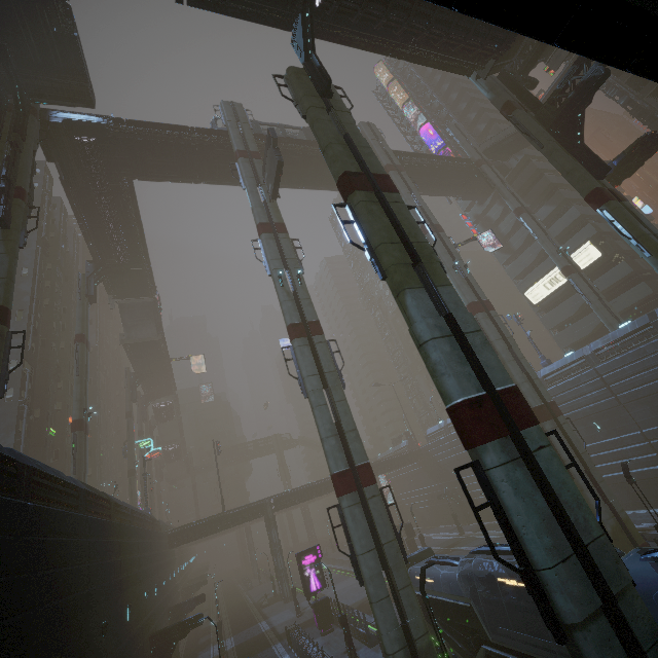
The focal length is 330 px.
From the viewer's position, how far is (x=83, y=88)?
24.4m

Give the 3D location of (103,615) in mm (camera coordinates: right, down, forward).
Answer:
(-10707, 13585, 15609)

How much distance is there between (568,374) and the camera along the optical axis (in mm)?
33500

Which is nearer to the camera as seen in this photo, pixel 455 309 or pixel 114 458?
pixel 455 309

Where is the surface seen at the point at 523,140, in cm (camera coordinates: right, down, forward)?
(2435, -2358, 4112)

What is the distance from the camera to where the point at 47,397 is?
3712cm

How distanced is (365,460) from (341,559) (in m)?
50.2

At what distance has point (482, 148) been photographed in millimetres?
44062

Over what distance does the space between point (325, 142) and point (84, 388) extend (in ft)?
109

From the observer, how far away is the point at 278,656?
85.2 feet

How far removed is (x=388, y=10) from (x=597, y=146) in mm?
80068

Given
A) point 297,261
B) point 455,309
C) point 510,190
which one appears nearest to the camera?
point 455,309

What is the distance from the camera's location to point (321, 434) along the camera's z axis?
17656mm

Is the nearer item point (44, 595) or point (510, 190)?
point (44, 595)

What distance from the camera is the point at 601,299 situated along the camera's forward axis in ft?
107

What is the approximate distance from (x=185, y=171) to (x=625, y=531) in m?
44.4

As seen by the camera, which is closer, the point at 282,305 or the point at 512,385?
the point at 512,385

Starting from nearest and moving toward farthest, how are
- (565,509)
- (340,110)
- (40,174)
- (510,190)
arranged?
(565,509) → (340,110) → (510,190) → (40,174)

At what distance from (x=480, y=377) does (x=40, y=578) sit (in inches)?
565

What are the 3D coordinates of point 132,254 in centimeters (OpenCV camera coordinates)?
(-2353, -891, 3931)

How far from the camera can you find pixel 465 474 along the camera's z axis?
47656 millimetres

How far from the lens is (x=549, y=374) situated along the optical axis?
35125 millimetres

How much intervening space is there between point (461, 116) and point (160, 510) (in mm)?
98638
